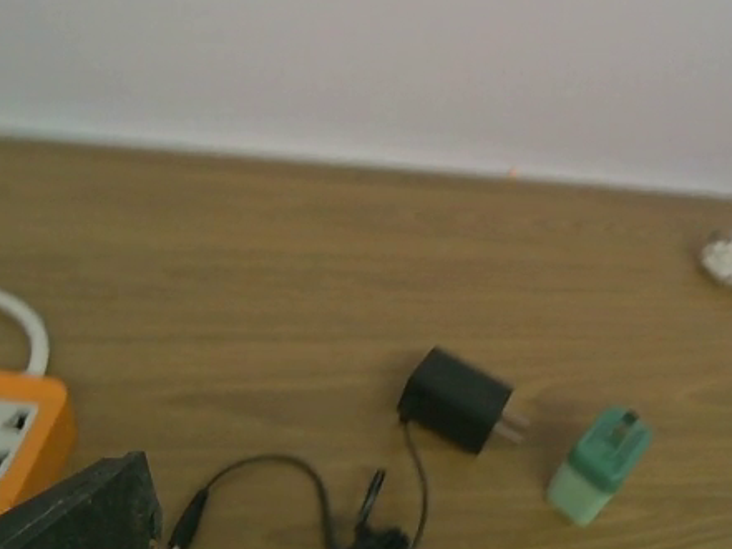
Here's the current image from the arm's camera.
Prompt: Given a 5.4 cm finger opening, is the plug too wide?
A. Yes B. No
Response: B. No

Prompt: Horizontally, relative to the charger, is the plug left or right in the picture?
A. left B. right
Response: B. right

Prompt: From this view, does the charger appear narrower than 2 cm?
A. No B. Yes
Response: A. No

